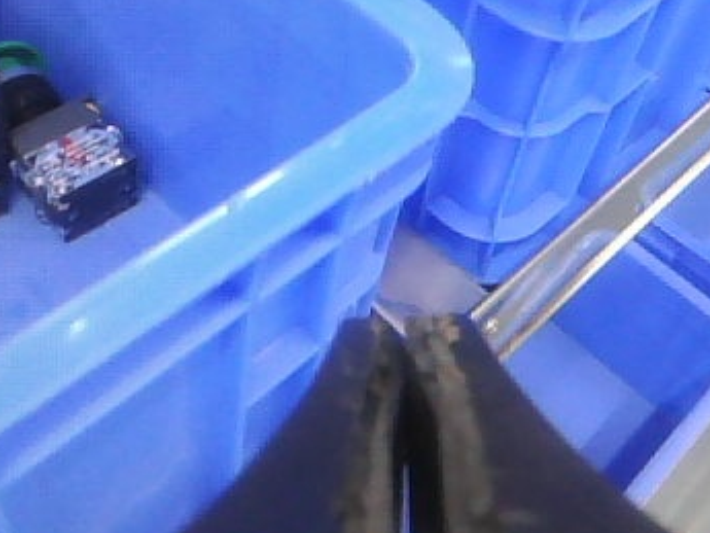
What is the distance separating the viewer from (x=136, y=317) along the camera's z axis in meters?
0.19

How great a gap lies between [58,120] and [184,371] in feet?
0.60

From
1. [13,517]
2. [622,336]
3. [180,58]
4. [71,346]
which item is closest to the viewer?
[71,346]

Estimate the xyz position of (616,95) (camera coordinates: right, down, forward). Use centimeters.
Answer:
(9.2, -6.0, 34.8)

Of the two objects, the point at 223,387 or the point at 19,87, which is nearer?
the point at 223,387

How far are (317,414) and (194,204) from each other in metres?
0.30

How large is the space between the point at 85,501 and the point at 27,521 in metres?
0.02

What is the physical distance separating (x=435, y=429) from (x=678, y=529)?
3.639 feet

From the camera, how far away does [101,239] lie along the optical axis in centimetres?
39.0

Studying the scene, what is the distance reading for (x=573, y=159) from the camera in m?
0.37

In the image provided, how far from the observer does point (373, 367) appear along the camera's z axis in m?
0.10

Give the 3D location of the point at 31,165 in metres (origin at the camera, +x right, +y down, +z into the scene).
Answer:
(-0.117, -0.037, 0.372)

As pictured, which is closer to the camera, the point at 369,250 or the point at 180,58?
the point at 369,250

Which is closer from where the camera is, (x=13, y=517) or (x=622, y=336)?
(x=13, y=517)

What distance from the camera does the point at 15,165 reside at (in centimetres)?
38.1

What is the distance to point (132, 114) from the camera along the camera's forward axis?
15.05 inches

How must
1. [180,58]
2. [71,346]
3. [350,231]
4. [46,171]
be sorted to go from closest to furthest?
[71,346] < [350,231] < [180,58] < [46,171]

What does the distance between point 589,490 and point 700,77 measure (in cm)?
39.3

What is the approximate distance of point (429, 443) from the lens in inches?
3.86

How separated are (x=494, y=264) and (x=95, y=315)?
0.23 meters

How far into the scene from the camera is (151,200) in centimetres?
40.0

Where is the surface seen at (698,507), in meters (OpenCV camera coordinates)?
(0.376, 0.261, 1.131)

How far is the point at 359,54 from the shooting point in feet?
0.86
